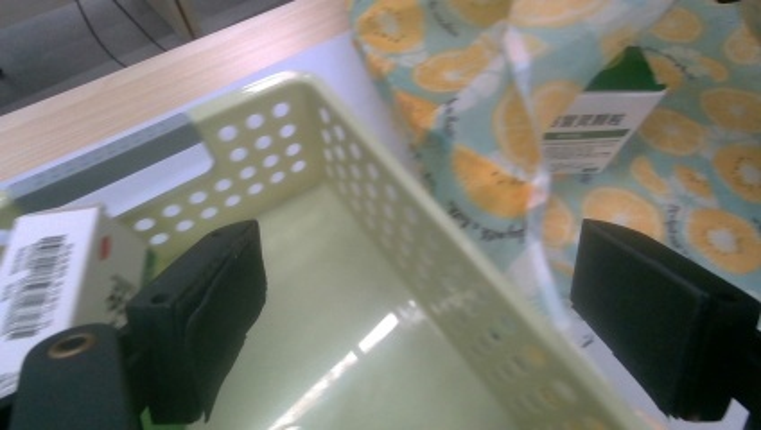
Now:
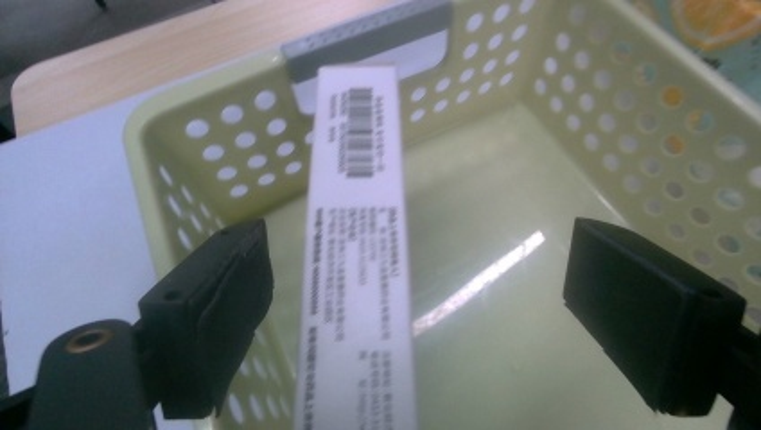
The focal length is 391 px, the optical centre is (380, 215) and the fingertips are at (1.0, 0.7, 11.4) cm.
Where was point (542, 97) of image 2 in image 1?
[334, 181]
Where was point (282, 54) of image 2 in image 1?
[7, 196]
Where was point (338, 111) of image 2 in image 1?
[21, 266]
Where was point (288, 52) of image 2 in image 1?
[13, 193]
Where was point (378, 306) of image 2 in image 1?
out of view
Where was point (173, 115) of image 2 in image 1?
out of view
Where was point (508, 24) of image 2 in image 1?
[270, 127]
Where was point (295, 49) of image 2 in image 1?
[21, 188]
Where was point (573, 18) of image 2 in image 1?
[324, 118]
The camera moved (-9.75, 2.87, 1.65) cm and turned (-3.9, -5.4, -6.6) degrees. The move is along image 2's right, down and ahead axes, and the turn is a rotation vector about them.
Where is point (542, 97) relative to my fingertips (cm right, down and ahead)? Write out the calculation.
In image 1: (334, 181)
Lens distortion: small
With the camera's turn undone = (334, 181) rotated by (3.9, 5.4, 6.6) degrees = (377, 151)
Disparity in x = 377 - 542 = -165 px
Pixels from centre = 377 - 380 = -3 px
Depth = (focal length × move right - pixels from centre × move ahead) / disparity = (391 × (-9.75) - (-3) × 1.65) / (-165) = (-3812.25 - (-4.95)) / (-165) = -3807.3 / (-165) = 23.1 cm
Right of the camera = (x - centre x) × depth / focal length = (542 - 380) × 23.1 / 391 = 9.6 cm
Down from the camera = (y - centre y) × depth / focal length = (97 - 215) × 23.1 / 391 = -7.0 cm
Offset = (right, down, depth) - fingertips = (9.6, -7.0, 23.1) - (1.0, 0.7, 11.4) = (8.6, -7.7, 11.7) cm
Would the fingertips close on that exact spot? no
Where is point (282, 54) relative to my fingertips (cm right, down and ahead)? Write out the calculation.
In image 1: (7, 196)
Lens distortion: small
With the camera's turn undone = (7, 196) rotated by (3.9, 5.4, 6.6) degrees = (75, 134)
Disparity in x = 75 - 282 = -207 px
Pixels from centre = 75 - 380 = -305 px
Depth = (focal length × move right - pixels from centre × move ahead) / disparity = (391 × (-9.75) - (-305) × 1.65) / (-207) = (-3812.25 - (-503.25)) / (-207) = -3309 / (-207) = 16.0 cm
Right of the camera = (x - centre x) × depth / focal length = (282 - 380) × 16.0 / 391 = -4.0 cm
Down from the camera = (y - centre y) × depth / focal length = (54 - 215) × 16.0 / 391 = -6.6 cm
Offset = (right, down, depth) - fingertips = (-4.0, -6.6, 16.0) - (1.0, 0.7, 11.4) = (-5.0, -7.3, 4.6) cm
Would the fingertips close on that exact spot? no
